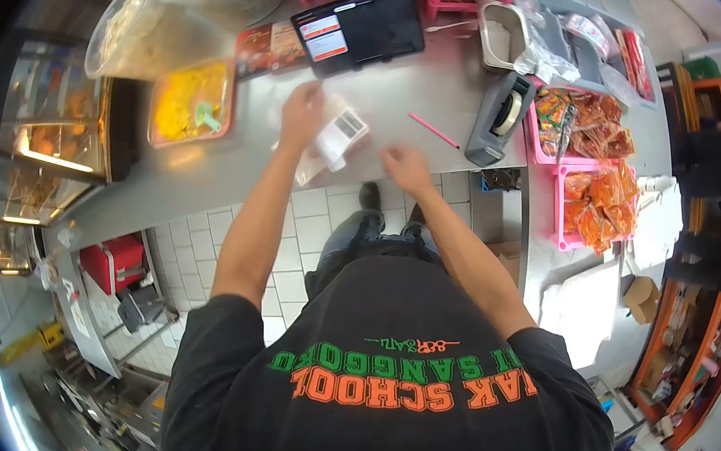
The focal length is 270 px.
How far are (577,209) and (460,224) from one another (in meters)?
0.369

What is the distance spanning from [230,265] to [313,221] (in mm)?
1127

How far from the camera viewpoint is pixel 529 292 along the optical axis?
0.573 m

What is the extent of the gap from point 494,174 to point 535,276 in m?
0.634

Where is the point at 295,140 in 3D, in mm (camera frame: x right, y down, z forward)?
(-105, -137, 417)

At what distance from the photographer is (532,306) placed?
584mm

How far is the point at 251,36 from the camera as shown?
1.670 ft

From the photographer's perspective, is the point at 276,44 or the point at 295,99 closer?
the point at 295,99

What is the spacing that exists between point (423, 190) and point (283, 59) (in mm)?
428

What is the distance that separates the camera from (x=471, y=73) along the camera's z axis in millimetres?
536

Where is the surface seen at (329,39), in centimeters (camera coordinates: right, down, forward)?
(-6.7, -37.3, 45.3)

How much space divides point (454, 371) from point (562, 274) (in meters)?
0.549

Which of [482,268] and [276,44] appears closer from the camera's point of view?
[482,268]

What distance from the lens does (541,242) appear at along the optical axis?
0.550 metres

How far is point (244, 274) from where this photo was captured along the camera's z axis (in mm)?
312

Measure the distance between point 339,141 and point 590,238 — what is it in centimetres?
60.2

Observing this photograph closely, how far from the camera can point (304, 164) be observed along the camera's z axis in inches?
19.87

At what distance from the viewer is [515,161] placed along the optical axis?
526 millimetres

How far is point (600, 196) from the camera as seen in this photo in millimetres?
446

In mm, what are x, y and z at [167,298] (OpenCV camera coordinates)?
(-1251, 445, 1382)
